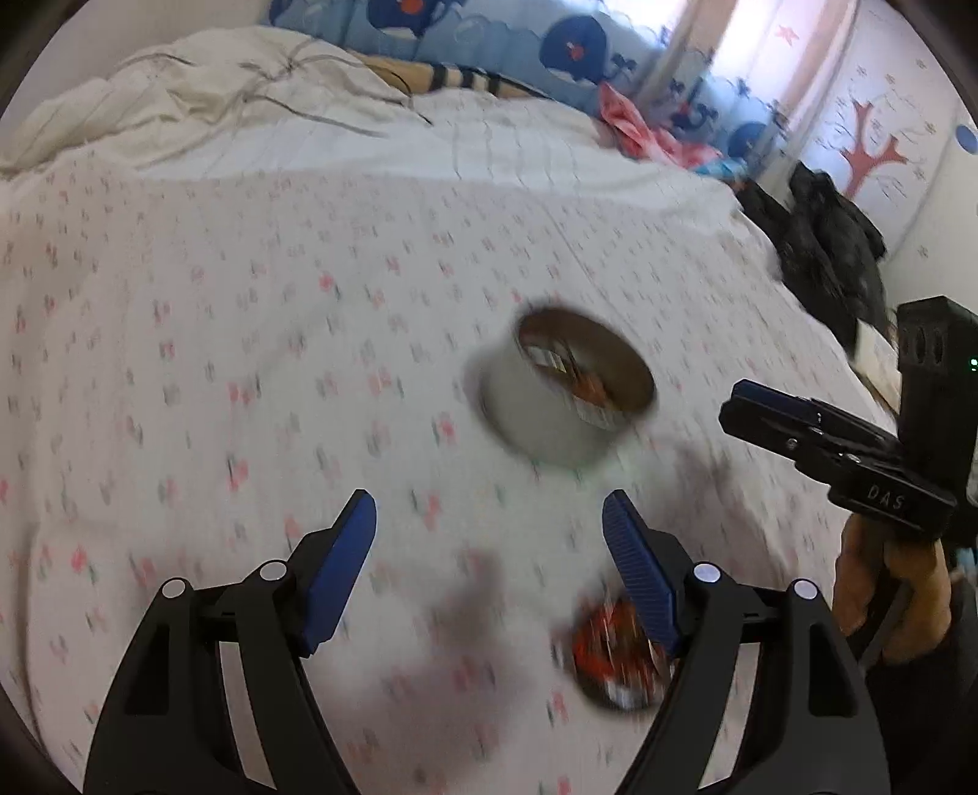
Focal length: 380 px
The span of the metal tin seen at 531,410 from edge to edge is 76mm.
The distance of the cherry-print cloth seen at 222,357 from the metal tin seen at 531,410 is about 171mm.
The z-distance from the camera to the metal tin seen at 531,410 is 184mm.
